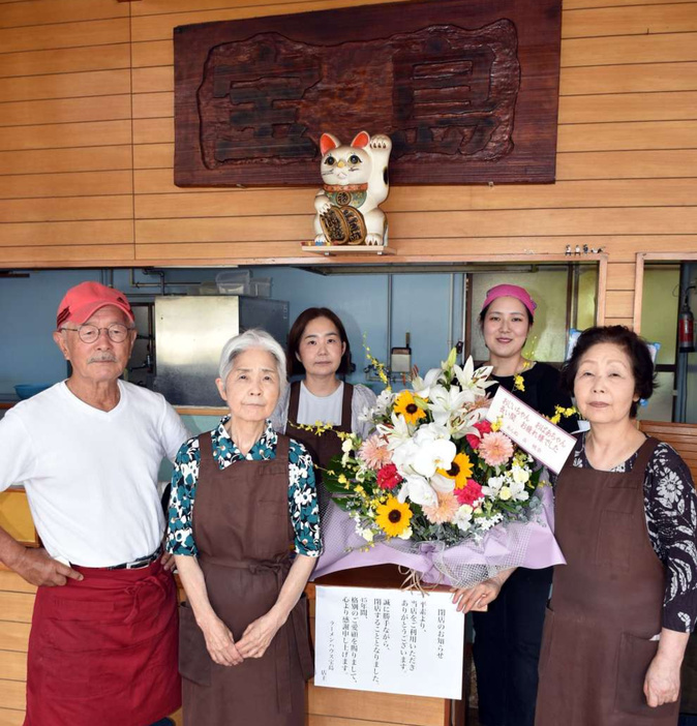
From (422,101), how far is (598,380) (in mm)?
1770

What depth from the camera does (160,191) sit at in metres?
3.19

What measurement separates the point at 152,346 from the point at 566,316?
12.7ft

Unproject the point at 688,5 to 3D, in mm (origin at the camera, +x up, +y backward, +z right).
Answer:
(1601, -2686, 1522)

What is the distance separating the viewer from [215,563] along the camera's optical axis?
1.70 m

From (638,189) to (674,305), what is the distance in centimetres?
340

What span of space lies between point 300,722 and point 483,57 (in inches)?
110

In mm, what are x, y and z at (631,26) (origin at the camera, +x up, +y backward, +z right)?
(1537, -2736, 1291)

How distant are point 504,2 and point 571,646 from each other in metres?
2.68

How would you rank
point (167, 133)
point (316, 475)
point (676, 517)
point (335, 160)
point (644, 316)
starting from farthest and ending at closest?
point (644, 316)
point (167, 133)
point (335, 160)
point (316, 475)
point (676, 517)

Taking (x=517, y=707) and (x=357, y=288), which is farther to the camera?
(x=357, y=288)

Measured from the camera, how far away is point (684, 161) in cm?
274

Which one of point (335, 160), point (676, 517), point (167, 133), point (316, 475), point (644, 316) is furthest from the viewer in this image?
point (644, 316)

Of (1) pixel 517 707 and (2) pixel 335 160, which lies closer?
(1) pixel 517 707

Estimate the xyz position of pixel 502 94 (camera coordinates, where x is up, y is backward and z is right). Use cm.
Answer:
(125, -279, 71)

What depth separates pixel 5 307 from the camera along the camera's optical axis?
6219 mm

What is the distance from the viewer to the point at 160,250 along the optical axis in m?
3.21

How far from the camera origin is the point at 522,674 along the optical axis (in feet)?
7.11

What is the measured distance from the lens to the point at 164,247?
320cm

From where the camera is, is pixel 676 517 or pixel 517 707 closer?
pixel 676 517

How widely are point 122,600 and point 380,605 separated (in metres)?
0.77

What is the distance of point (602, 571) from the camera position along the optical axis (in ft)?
5.45

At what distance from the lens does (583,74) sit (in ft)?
9.10
